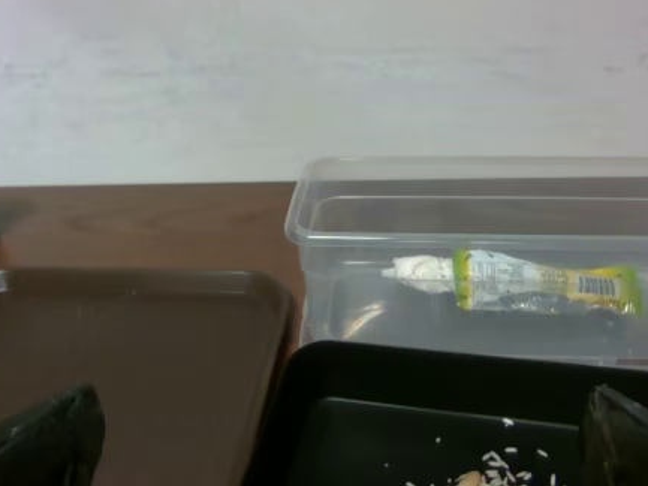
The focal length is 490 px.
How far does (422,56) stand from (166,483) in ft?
1.584

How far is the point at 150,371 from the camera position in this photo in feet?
1.112

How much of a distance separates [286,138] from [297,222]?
31.8 cm

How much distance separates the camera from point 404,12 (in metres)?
0.524

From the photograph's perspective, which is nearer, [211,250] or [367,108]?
[211,250]

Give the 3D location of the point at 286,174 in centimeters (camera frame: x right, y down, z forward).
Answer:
(-4.7, -8.8, 62.4)

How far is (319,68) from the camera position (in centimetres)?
55.8

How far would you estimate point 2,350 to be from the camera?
1.198ft

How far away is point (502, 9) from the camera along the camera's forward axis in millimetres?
515

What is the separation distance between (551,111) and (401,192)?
285 millimetres

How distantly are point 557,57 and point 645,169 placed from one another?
21.9cm

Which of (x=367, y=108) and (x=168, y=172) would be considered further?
(x=168, y=172)

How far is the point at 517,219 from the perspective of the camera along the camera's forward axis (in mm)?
396

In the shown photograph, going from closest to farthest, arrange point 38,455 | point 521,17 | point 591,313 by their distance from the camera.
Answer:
point 38,455, point 591,313, point 521,17

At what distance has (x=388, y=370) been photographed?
0.294 metres

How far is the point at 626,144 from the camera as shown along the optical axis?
22.56 inches

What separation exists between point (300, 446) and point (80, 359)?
0.182 metres

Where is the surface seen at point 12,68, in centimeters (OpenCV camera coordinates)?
(-36.9, -20.8, 58.2)

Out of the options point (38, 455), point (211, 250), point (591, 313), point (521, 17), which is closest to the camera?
point (38, 455)

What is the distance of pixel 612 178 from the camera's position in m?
0.376

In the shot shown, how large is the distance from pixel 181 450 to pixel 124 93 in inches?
17.99

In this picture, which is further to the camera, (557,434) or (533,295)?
(533,295)

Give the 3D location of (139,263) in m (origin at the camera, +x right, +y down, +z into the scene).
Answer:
(-0.177, 0.020, 0.471)
